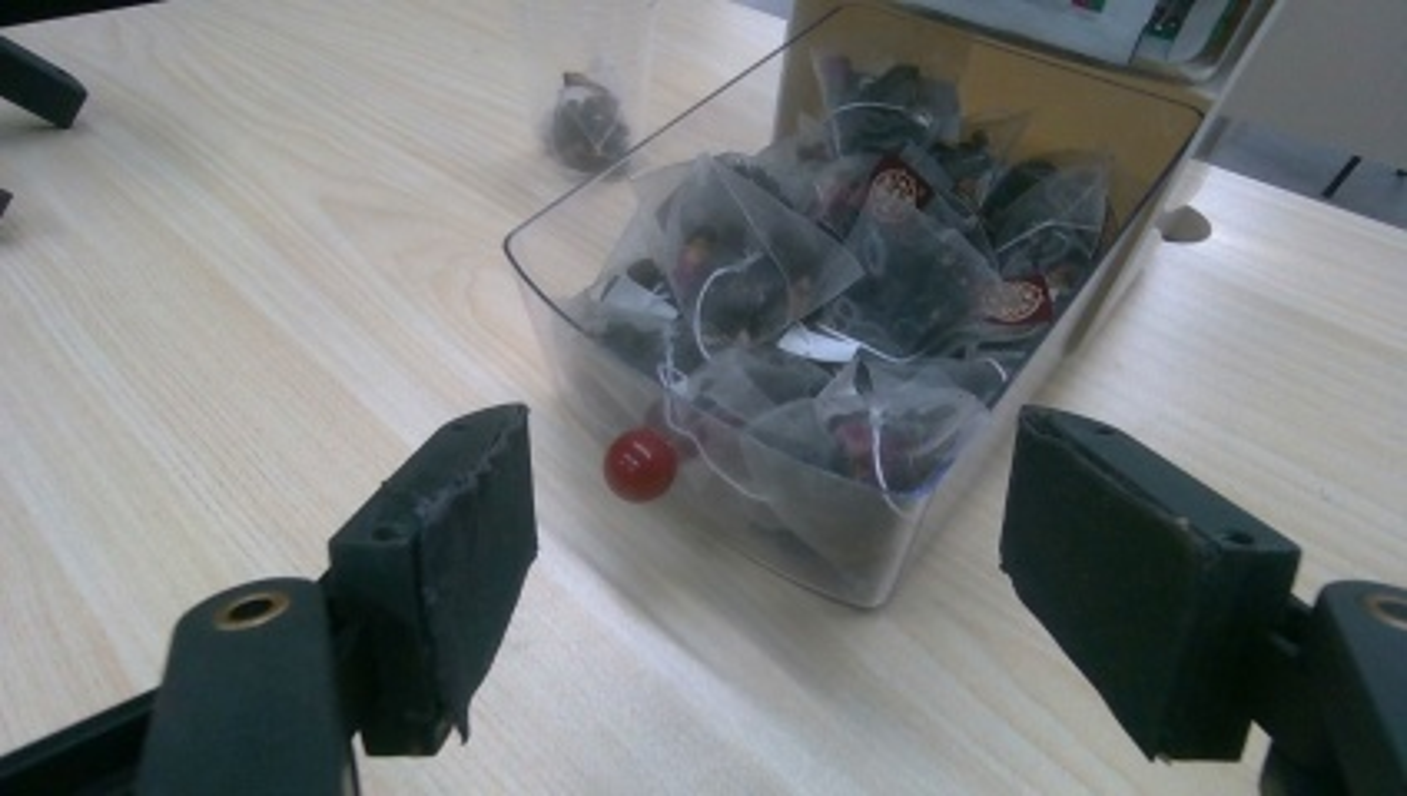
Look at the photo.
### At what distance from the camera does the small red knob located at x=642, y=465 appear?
168 mm

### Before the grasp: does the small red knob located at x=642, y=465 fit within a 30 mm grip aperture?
Yes

